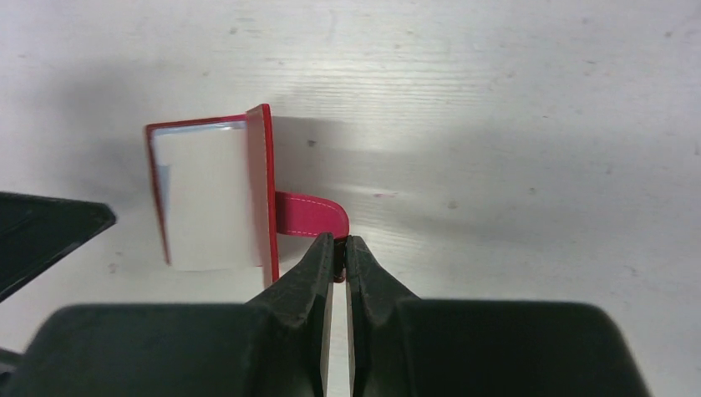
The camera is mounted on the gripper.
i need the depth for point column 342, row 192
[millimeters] 230mm or so.
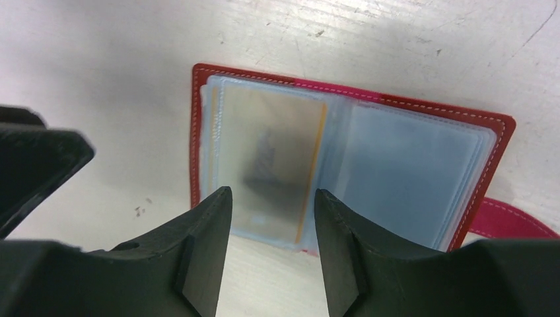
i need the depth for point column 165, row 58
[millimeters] 165mm or so.
